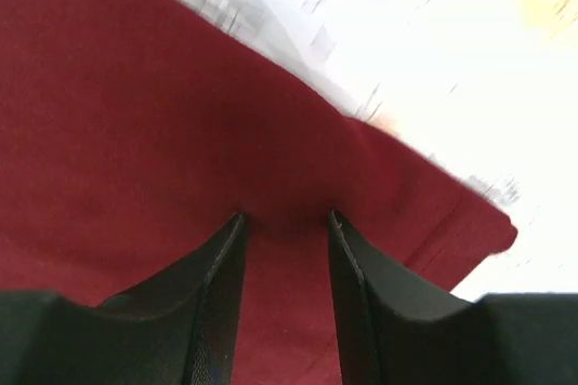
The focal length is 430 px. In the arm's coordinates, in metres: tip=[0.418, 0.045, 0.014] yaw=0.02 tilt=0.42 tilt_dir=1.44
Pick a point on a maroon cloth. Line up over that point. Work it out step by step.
Maroon cloth: at (113, 127)
Going straight down, the gripper lands at: (285, 207)
Gap right in the picture ≈ -0.058 m
Gap up in the picture ≈ 0.032 m
Picture right, in the arm's axes = (cos(yaw), sin(yaw)) = (cos(0.02), sin(0.02)) = (1.000, 0.020)
Picture up, in the arm's axes = (-sin(yaw), cos(yaw)) = (-0.020, 1.000)
Move = gap right × picture right + gap up × picture up = -0.058 × (1.000, 0.020) + 0.032 × (-0.020, 1.000) = (-0.059, 0.031) m
Target = tip + move = (0.418, 0.045) + (-0.059, 0.031) = (0.359, 0.076) m
Length of the move = √((-0.059)² + 0.031²) = 0.067 m
Lined up before the move (within 0.02 m)? 0.067 ≥ 0.02, so no
